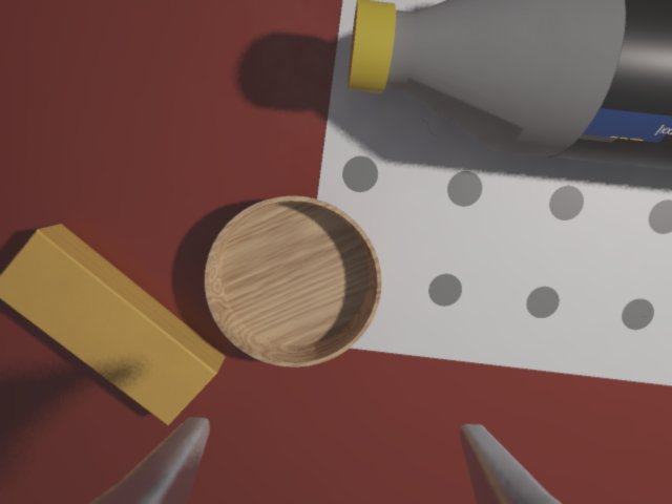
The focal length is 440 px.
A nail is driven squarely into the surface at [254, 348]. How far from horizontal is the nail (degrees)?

7

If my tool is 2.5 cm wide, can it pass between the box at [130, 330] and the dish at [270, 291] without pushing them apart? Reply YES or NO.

NO.

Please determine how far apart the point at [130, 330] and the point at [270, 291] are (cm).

6.3

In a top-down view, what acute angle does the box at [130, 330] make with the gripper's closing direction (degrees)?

42

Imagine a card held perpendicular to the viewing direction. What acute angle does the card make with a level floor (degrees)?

11

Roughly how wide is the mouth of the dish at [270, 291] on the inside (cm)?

7.3

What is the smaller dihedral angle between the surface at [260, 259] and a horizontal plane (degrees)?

0

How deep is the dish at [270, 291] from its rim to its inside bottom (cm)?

1.4

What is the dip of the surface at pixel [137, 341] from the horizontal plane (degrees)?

0

